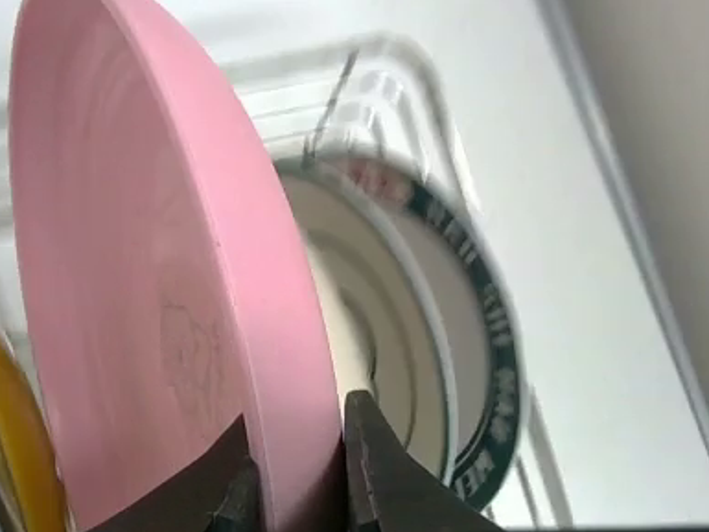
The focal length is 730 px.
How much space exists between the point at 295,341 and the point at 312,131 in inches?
13.81

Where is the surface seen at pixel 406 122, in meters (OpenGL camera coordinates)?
(0.032, 0.090, -0.466)

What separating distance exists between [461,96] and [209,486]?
424 mm

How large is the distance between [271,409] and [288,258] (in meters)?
0.023

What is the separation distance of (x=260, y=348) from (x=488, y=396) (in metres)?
0.192

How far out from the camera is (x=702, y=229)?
51.6cm

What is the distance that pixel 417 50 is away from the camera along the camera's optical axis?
478 millimetres

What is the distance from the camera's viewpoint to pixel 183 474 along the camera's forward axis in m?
0.097

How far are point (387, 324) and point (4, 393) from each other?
162mm

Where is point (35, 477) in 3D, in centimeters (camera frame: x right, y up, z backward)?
(-13.1, -8.7, -29.1)

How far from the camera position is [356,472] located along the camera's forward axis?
3.84 inches

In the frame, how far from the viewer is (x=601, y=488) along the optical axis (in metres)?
0.469

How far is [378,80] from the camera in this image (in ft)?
1.525

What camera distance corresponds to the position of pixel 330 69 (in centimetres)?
45.6

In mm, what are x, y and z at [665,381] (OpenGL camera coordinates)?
(214, -80, -499)

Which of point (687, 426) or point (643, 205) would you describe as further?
point (643, 205)

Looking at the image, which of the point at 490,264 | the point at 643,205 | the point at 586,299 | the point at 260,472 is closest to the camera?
the point at 260,472

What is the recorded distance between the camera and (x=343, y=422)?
121 mm

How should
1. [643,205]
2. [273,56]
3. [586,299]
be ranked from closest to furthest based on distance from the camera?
[273,56] → [586,299] → [643,205]

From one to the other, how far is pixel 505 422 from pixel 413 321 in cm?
5.5

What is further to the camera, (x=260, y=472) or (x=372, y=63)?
(x=372, y=63)

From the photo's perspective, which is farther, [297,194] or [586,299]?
[586,299]

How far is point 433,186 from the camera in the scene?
283 millimetres
